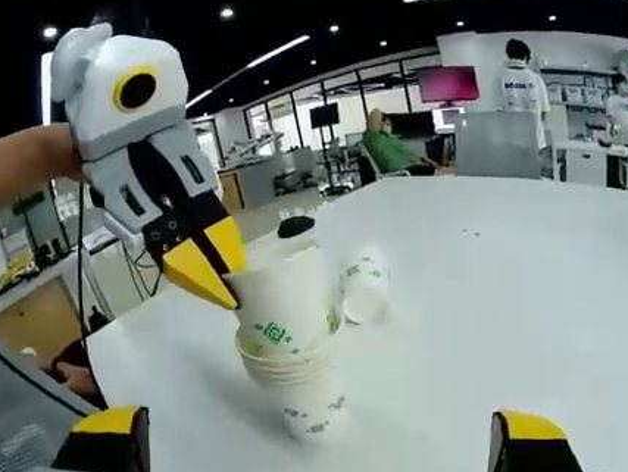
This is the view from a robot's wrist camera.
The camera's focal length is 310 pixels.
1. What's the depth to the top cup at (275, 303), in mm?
Estimated at 164 millimeters.
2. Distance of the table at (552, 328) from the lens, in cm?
About 26 centimeters.
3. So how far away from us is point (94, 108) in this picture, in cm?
Looks like 13 centimeters.
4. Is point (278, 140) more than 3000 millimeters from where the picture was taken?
Yep
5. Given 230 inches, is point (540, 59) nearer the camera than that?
Yep
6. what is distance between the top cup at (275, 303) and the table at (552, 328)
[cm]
~31 centimeters
